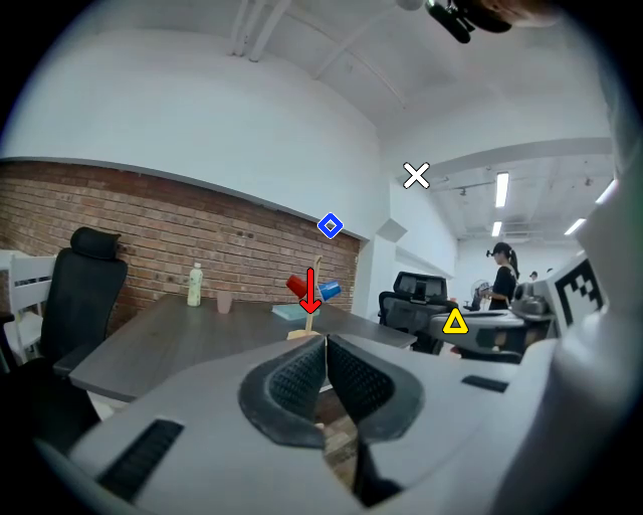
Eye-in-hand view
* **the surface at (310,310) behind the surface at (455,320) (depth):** 44.5 centimetres.
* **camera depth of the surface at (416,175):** 134.6 centimetres.
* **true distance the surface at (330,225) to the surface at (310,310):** 83.5 centimetres.
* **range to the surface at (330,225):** 124.3 centimetres.
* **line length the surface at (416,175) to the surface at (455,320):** 176.7 centimetres.
